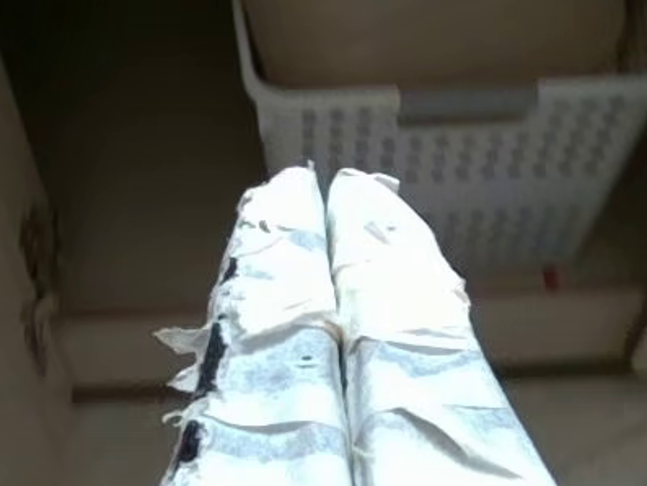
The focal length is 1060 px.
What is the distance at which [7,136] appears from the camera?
59.8 centimetres

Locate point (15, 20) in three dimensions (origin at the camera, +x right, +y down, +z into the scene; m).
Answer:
(-0.275, -0.198, 0.926)

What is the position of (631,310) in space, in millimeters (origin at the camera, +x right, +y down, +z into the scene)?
(206, 46, 731)

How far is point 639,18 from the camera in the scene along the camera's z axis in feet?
2.18

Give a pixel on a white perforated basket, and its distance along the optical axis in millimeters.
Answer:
(476,162), 671 millimeters

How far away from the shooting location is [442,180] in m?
0.68

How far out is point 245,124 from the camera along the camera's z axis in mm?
849

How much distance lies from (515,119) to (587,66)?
0.07 metres

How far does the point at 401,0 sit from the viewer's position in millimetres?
581

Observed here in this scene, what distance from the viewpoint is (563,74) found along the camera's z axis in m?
0.67

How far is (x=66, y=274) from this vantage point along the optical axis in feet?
2.51

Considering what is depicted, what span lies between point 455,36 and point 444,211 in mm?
141

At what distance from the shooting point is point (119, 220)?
2.600 feet
